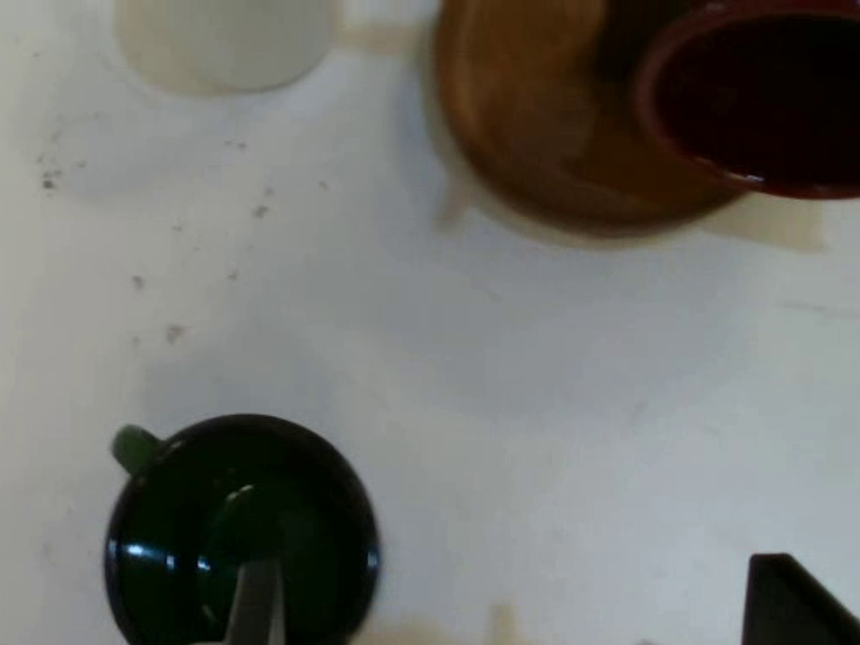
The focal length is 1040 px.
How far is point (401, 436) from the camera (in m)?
0.407
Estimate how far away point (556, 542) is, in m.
0.391
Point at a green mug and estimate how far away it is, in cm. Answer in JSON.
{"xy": [239, 540], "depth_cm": 40.6}
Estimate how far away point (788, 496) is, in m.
0.380
